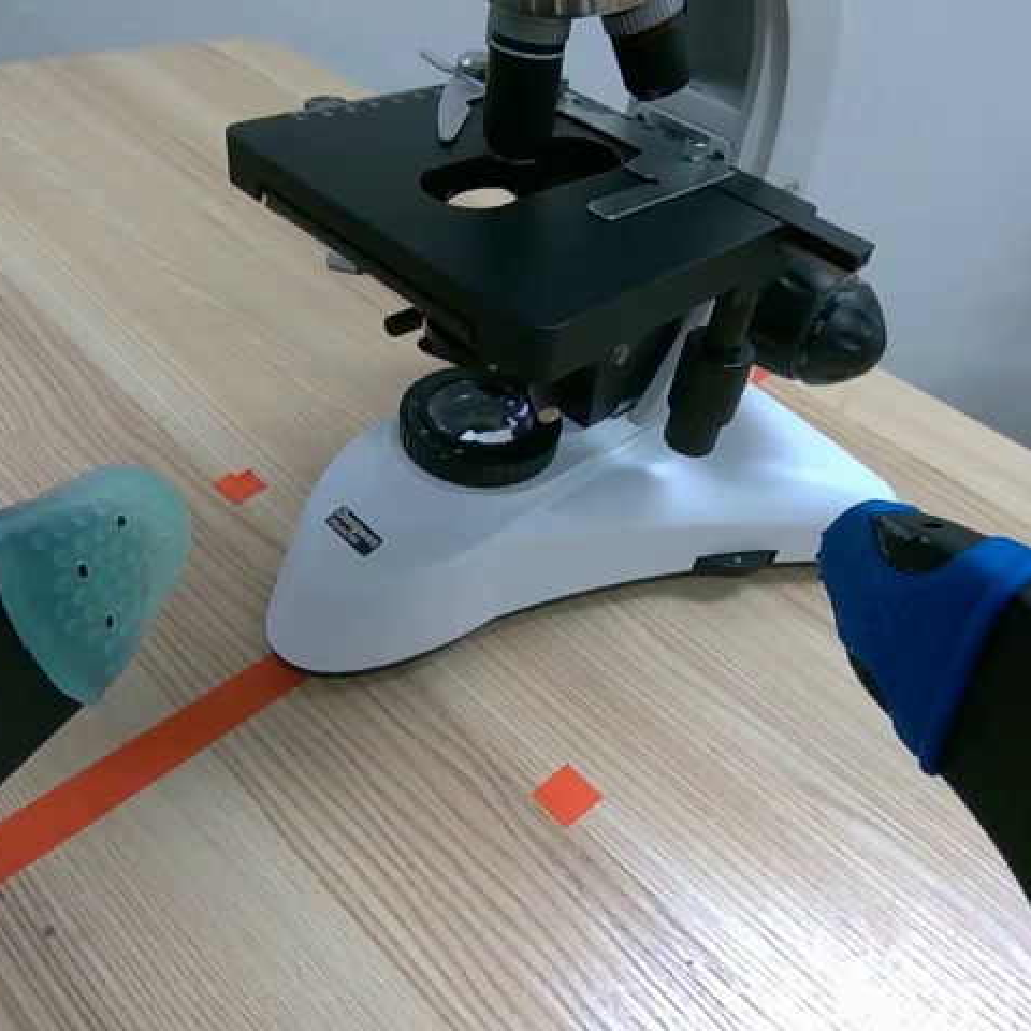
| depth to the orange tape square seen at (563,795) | 0.318 metres. |
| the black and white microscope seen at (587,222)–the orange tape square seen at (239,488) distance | 0.239 metres. |
